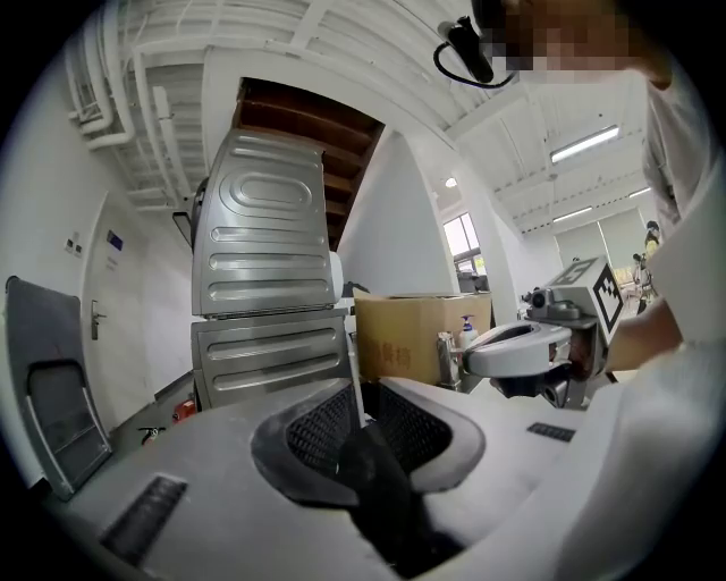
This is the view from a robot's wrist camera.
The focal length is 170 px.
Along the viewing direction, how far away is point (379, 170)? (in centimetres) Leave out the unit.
158.0

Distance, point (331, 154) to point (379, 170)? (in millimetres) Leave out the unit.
520

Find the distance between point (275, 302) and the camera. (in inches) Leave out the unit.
20.4

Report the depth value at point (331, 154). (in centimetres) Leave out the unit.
134.5

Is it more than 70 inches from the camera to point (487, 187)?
yes

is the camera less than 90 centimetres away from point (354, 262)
no

